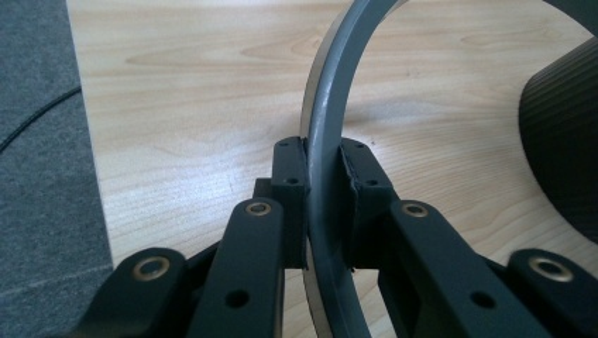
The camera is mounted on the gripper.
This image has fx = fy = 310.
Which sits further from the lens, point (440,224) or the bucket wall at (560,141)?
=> bucket wall at (560,141)
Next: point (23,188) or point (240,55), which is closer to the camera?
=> point (240,55)
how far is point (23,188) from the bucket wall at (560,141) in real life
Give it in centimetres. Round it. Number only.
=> 95
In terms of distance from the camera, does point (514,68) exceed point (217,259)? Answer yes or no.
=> Yes
